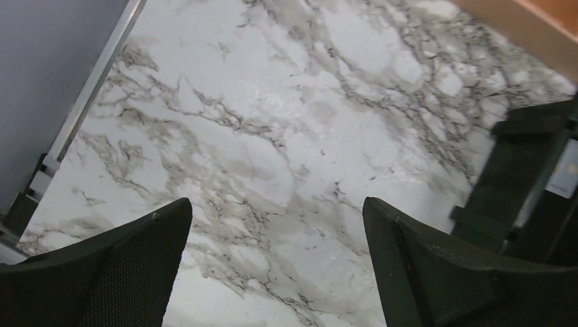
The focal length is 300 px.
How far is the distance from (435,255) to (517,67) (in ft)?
0.972

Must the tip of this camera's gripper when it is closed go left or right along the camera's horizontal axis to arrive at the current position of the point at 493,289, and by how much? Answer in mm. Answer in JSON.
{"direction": "right", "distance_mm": 46}

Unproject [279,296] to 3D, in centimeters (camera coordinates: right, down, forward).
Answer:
(-1.2, 13.1, 30.0)

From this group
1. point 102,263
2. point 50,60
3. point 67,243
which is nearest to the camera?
point 102,263

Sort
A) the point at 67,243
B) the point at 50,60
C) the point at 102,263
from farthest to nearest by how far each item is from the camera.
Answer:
the point at 67,243
the point at 50,60
the point at 102,263

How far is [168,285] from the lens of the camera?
120 mm

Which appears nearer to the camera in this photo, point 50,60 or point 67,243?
point 50,60

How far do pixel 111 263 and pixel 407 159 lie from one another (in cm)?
26.6

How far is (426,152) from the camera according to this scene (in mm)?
288

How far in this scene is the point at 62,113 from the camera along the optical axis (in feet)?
0.979

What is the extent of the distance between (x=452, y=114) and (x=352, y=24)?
0.130 metres

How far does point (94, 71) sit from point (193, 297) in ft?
0.814

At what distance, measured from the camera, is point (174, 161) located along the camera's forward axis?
0.290 metres

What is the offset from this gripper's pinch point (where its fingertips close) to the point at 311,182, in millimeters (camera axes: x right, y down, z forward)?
(26, -4, 142)

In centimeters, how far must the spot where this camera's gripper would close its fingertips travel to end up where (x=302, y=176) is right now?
14.3

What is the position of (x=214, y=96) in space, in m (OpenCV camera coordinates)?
(-0.075, -0.069, 0.285)

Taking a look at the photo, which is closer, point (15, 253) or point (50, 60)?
point (50, 60)

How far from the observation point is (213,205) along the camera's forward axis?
0.293 meters

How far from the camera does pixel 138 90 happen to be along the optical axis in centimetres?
28.5

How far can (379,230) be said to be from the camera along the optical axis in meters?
0.125

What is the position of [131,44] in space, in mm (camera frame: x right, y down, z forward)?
(-155, -118, 282)

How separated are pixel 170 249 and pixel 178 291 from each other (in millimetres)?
211

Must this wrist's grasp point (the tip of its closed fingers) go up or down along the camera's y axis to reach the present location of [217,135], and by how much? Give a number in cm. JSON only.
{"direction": "up", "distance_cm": 5.0}

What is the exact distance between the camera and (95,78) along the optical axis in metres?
0.288

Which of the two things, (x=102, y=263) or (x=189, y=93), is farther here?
(x=189, y=93)

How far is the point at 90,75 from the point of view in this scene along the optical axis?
0.955ft
